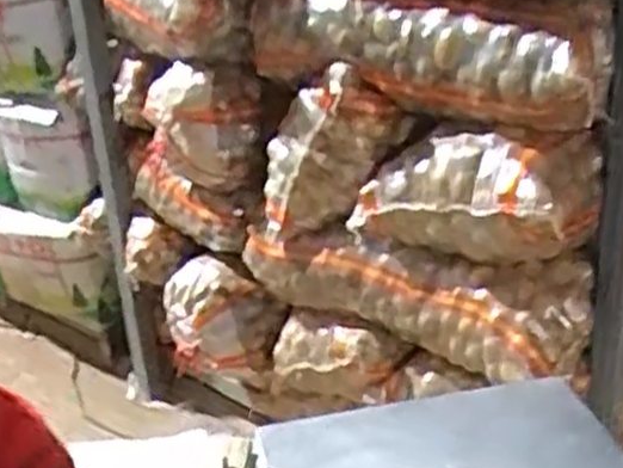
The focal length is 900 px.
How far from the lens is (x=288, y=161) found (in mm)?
1644

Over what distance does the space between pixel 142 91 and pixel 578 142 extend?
3.563ft

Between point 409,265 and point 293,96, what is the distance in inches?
15.60

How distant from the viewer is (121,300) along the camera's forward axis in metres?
2.477

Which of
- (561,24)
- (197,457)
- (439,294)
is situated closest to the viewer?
(197,457)

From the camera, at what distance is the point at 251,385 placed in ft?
7.088

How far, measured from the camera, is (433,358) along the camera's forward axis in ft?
4.919

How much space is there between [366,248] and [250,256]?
37.3cm

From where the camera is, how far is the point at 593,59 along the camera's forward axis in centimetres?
128.6

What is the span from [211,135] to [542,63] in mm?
847

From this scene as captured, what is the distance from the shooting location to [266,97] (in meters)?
1.748

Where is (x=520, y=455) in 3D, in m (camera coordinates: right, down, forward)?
(0.196, 0.207, 0.831)

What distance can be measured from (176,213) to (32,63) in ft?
2.394

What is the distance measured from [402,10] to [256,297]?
29.97 inches

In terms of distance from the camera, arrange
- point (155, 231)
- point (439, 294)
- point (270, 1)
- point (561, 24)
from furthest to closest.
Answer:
point (155, 231) → point (270, 1) → point (439, 294) → point (561, 24)

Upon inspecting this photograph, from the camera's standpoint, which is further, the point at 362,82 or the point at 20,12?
the point at 20,12

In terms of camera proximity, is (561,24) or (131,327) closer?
(561,24)

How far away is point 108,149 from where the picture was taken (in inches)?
91.43

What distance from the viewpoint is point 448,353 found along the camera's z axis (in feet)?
4.753

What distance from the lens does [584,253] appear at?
4.838 feet

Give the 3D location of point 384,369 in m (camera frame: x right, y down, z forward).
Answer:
(0.132, 0.243, 1.606)

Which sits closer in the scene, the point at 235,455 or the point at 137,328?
the point at 235,455

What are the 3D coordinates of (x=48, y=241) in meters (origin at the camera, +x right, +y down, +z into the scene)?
(-0.772, 0.024, 2.664)
